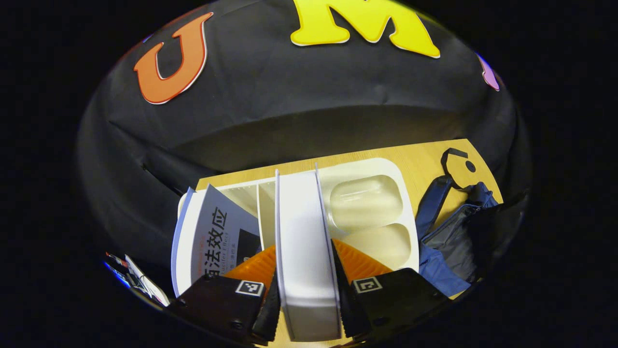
Which is at a greater distance from the camera, point 185,209 or point 354,76?
A) point 185,209
B) point 354,76
B
Which is at a greater distance from the camera, point 194,148 or point 265,79?
A) point 194,148
B) point 265,79
A
Which is at a greater distance from the camera, point 215,243 or point 324,74?
A) point 215,243
B) point 324,74
B
How much is the distance from point 354,76 to point 194,148?
A) 24.9cm
B) 47.4cm
C) 89.9cm
D) 170.8cm
B
From the camera, how far is point 397,72?
A) 13.5cm
B) 22.6cm
B
Estimate the distance that separates point 215,243 and point 324,74.
A) 17.6cm
B) 34.6cm
C) 12.5cm
D) 24.7cm
B
